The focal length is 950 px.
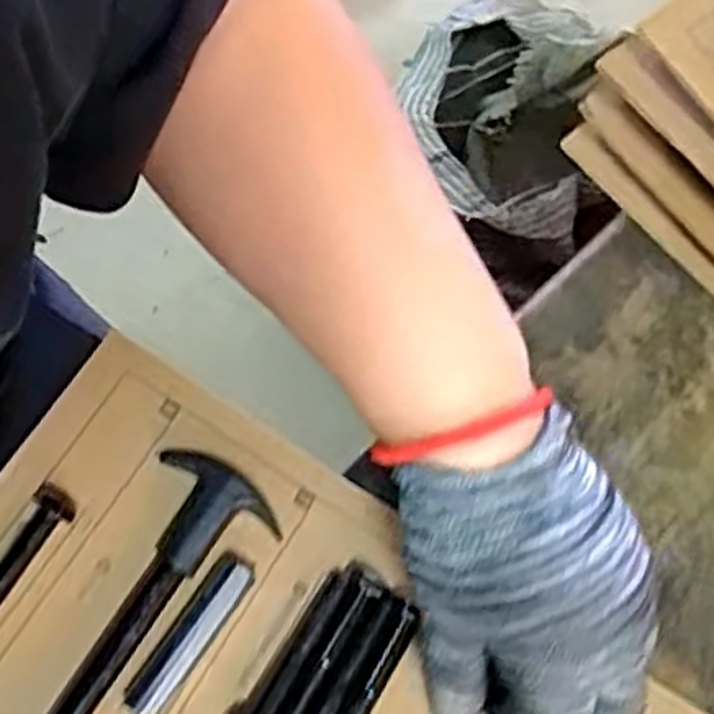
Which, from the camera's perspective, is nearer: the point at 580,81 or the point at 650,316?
the point at 650,316

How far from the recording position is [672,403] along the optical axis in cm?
44.5

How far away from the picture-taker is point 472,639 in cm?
33.3

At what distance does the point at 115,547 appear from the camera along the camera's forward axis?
0.38 metres

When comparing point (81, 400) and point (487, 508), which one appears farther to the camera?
point (81, 400)

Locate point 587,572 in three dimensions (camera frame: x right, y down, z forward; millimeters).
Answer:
(73, 69, 315)

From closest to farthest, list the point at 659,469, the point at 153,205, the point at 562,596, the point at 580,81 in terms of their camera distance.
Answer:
the point at 562,596
the point at 659,469
the point at 153,205
the point at 580,81

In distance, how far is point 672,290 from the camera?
47.1cm

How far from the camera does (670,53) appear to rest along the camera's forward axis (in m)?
0.42

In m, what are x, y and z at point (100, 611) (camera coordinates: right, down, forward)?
(-0.102, 0.100, 0.376)

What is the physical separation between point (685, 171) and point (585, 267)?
0.06 meters

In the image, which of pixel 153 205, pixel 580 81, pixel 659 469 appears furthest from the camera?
pixel 580 81

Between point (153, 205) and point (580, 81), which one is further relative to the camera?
point (580, 81)

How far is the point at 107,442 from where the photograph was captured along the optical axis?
395 millimetres

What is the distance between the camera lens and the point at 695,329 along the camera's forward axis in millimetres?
465

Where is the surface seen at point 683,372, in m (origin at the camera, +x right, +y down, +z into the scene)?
(0.151, 0.007, 0.452)

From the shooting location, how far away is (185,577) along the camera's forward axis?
0.37 m

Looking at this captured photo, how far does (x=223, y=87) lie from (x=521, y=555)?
0.18 metres

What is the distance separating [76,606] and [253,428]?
3.93 inches

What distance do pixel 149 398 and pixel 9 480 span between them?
0.07 m

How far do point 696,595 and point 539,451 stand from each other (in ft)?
0.47

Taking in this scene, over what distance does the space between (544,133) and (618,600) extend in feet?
2.13

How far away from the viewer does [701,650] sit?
16.06 inches
